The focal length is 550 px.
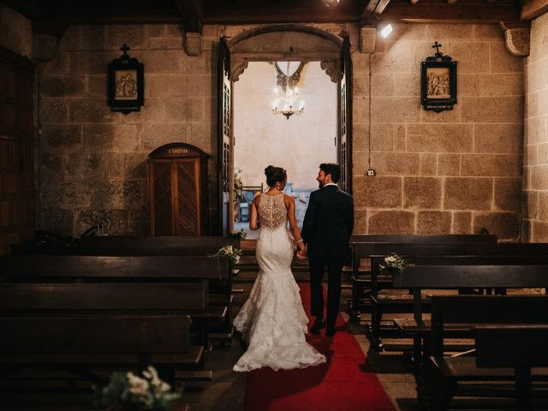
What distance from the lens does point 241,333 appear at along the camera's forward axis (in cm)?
557

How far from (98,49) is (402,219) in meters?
5.58

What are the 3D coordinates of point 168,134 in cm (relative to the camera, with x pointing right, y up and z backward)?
(-170, 113, -885)

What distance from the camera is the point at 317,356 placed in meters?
4.62

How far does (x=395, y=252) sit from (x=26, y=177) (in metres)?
5.78

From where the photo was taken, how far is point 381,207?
8820 millimetres

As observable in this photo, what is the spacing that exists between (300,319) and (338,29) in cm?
543

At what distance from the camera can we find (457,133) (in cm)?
877

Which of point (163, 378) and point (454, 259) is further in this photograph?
point (454, 259)

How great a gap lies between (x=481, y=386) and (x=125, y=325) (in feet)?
7.07

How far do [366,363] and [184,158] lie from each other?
4644 millimetres

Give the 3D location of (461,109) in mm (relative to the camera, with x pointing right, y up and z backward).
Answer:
(2976, 1525, -8742)

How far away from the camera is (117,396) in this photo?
186 cm

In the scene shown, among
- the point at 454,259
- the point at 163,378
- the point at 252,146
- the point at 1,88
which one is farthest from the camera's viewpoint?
the point at 252,146

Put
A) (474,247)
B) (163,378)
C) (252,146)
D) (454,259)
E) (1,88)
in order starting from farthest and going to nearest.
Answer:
1. (252,146)
2. (1,88)
3. (474,247)
4. (454,259)
5. (163,378)

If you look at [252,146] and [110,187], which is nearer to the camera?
[110,187]

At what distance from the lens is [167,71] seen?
8.83m

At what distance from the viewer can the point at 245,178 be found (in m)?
17.9

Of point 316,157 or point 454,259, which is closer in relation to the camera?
point 454,259

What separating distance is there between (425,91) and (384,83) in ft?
2.18

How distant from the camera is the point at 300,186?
1786 cm

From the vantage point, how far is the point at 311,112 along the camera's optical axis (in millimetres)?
18078

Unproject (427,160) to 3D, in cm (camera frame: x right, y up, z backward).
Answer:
(245, 72, -881)
